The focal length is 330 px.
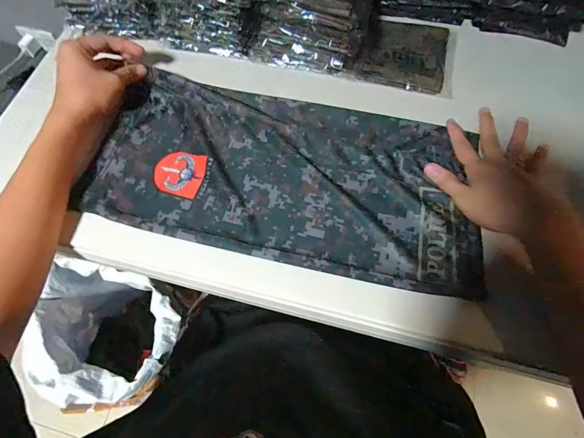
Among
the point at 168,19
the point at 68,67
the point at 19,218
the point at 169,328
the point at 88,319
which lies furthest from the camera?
the point at 88,319

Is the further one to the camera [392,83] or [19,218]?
[392,83]

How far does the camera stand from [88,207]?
392 mm

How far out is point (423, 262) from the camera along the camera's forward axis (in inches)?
14.34

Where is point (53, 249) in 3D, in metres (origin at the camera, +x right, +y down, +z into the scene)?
(-0.265, 0.034, 0.373)

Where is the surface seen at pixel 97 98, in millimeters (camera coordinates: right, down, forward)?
(-229, -142, 394)

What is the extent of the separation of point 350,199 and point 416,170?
0.092 meters

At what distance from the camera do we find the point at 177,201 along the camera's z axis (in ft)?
1.328

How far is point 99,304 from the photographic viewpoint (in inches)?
35.46

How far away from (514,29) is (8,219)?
0.697m

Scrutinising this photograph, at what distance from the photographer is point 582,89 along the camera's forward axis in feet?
1.560

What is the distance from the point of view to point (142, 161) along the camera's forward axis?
0.429 metres

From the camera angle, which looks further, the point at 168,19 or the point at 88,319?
the point at 88,319

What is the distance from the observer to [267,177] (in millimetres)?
416

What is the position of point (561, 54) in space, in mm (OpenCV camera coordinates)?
(392, -239, 486)

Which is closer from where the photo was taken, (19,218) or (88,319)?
(19,218)

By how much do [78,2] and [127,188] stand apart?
0.926 feet

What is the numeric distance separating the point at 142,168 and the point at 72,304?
0.577m

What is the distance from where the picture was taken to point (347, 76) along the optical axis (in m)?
0.476

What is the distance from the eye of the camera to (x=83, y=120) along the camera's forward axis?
1.254 feet

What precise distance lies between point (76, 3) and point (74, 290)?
1.732ft

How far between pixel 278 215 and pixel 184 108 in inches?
8.00

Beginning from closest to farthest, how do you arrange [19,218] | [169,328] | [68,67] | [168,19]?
[19,218] < [68,67] < [168,19] < [169,328]
